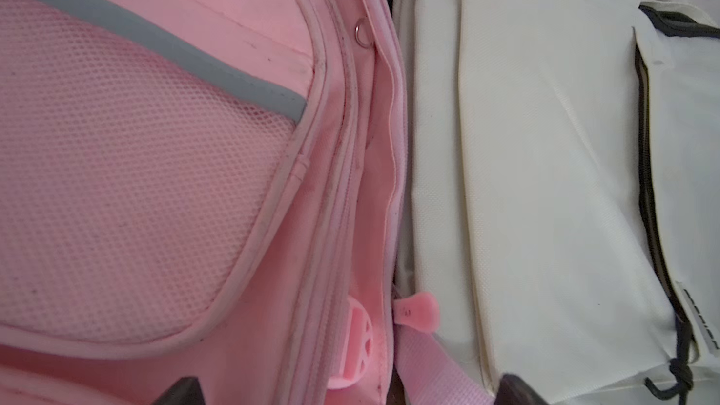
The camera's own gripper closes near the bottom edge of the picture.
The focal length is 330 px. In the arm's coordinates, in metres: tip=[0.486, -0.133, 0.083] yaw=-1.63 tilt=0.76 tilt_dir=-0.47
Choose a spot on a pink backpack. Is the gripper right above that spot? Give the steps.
Pink backpack: at (85, 170)
Going straight down, the gripper lands at: (328, 375)
Error right in the picture ≈ -0.076 m
Error up in the picture ≈ 0.059 m
Picture right, in the arm's axes = (cos(yaw), sin(yaw)) = (cos(-1.63), sin(-1.63)) = (-0.059, -0.998)
Picture up, in the arm's axes = (-sin(yaw), cos(yaw)) = (0.998, -0.059)
Move = error right × picture right + error up × picture up = -0.076 × (-0.059, -0.998) + 0.059 × (0.998, -0.059) = (0.063, 0.072) m
New position = tip + move = (0.486, -0.133) + (0.063, 0.072) = (0.549, -0.061) m
Length of the move = √(0.063² + 0.072²) = 0.096 m
Lined up (within 0.02 m)? 0.096 ≥ 0.02, so no
